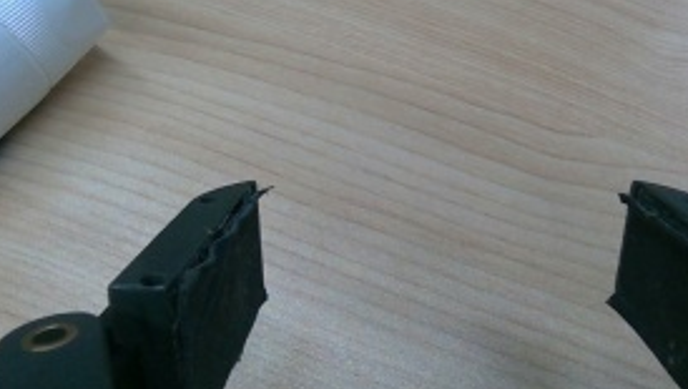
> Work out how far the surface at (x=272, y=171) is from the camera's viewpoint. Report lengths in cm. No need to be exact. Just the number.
16
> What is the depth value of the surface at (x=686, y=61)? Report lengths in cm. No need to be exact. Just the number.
18
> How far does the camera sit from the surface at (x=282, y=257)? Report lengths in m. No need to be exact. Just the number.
0.14
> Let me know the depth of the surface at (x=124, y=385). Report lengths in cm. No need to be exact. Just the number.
7
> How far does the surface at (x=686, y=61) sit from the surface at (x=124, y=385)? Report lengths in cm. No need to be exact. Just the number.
19
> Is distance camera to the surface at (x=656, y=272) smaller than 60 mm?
No
